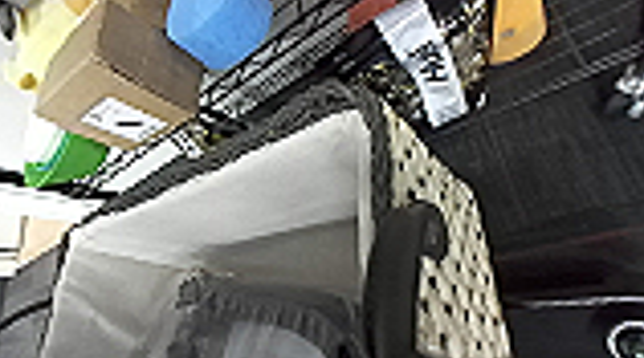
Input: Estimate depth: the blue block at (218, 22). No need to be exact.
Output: 38 cm, roughly.
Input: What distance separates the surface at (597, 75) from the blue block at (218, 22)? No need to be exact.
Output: It's about 65 cm.
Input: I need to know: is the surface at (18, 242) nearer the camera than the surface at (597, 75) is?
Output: No
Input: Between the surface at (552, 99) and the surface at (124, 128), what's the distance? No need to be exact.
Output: The distance is about 73 cm.
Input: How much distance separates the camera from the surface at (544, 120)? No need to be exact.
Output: The surface at (544, 120) sits about 68 cm away.
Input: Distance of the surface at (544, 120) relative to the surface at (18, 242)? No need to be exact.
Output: Around 309 cm, point to point.
